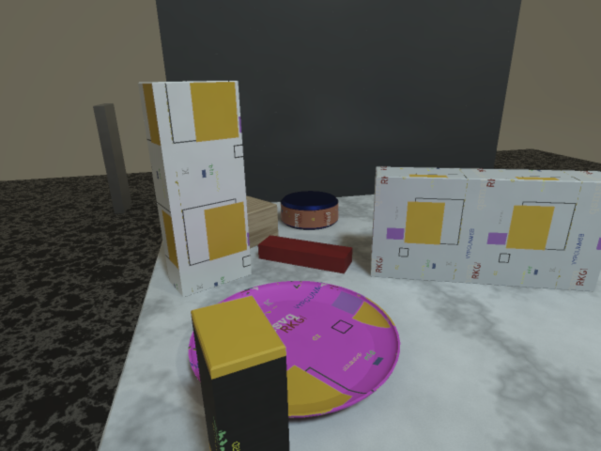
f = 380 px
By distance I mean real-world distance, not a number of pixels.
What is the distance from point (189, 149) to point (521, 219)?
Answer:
312 mm
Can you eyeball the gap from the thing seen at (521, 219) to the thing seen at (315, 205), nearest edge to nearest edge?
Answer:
107 mm
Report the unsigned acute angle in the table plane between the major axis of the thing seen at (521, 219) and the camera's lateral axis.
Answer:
10°
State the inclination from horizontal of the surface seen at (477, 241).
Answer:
90°
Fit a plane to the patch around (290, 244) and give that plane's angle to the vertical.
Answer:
89°
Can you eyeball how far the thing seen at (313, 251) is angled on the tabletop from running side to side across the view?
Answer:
23°
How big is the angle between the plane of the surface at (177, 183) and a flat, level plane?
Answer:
90°
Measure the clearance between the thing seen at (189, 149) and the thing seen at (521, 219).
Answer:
128 mm
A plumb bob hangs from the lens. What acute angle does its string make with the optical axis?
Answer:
69°
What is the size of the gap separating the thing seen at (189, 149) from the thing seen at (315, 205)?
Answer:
120 mm
